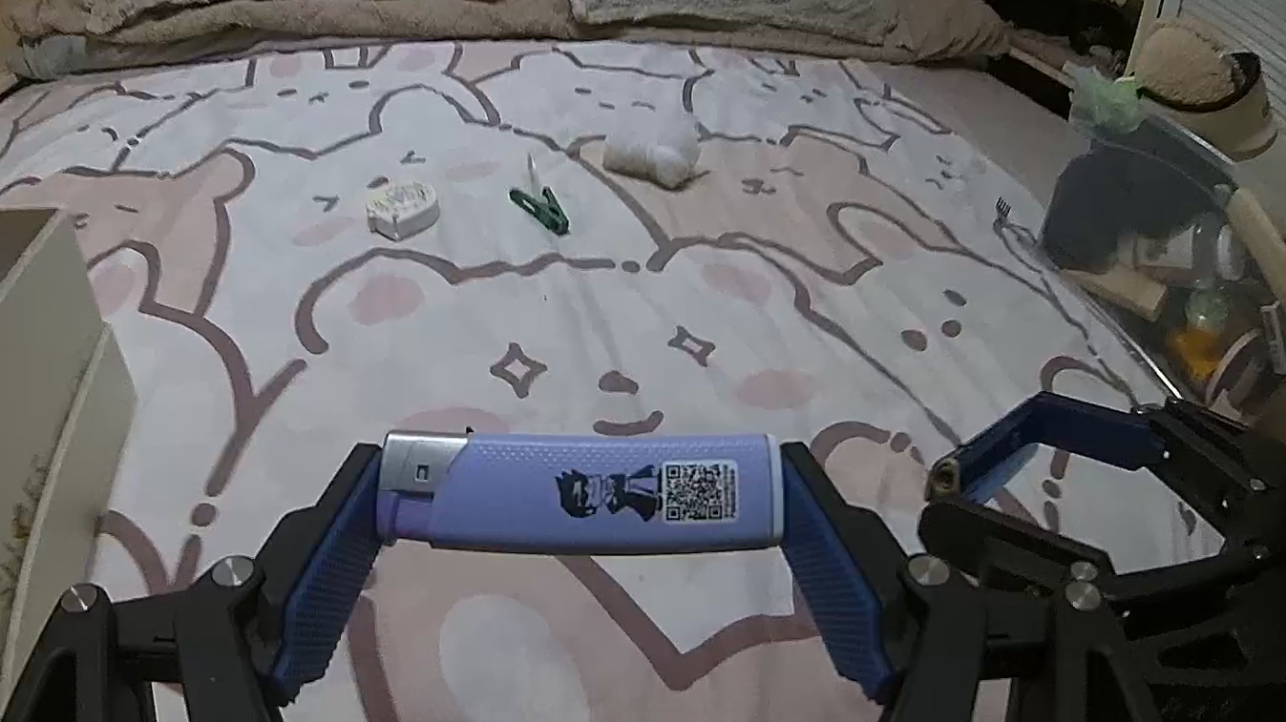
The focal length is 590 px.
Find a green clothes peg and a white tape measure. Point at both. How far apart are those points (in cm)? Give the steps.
Green clothes peg: pixel (541, 208), depth ≈ 40.6 cm
White tape measure: pixel (402, 206), depth ≈ 38.7 cm
Offset across the image ≈ 9.5 cm
Depth offset = 40.6 - 38.7 = 1.9 cm
Distance = √(offset across the image² + depth offset²) = √(9.5² + 1.9²) = 9.7 cm
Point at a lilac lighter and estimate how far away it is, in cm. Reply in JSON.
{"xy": [580, 487], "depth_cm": 10.6}
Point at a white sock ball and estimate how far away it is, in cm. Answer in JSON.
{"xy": [652, 149], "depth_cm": 47.0}
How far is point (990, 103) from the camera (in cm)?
85.9
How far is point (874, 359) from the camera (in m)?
0.321
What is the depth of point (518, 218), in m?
0.405
